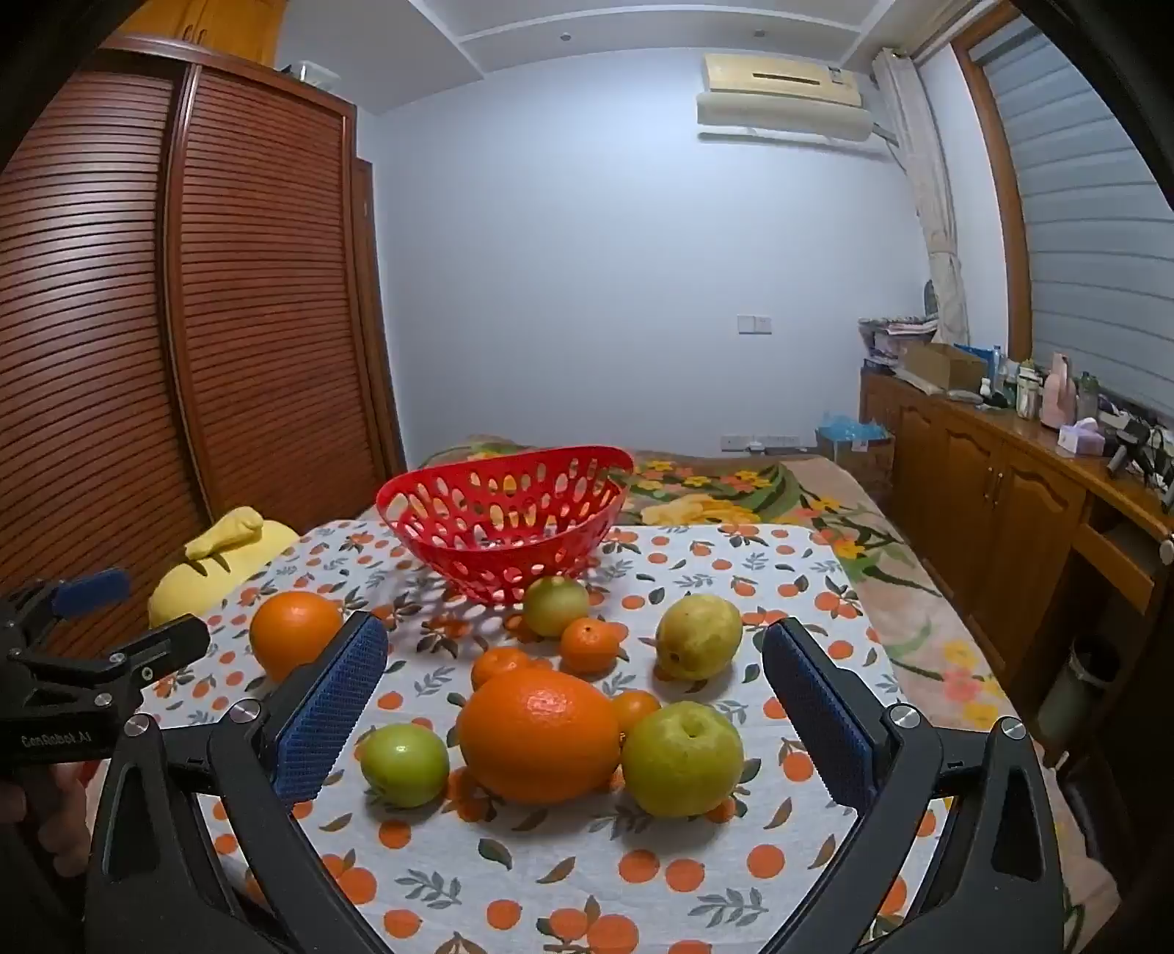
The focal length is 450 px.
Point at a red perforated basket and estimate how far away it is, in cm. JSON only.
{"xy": [507, 514], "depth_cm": 52.6}
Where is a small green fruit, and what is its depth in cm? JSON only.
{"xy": [404, 764], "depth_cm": 19.5}
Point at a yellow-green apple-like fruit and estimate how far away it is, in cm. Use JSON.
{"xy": [683, 760], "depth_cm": 17.4}
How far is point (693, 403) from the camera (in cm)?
221.3
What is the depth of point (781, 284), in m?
1.884
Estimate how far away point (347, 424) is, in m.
1.290
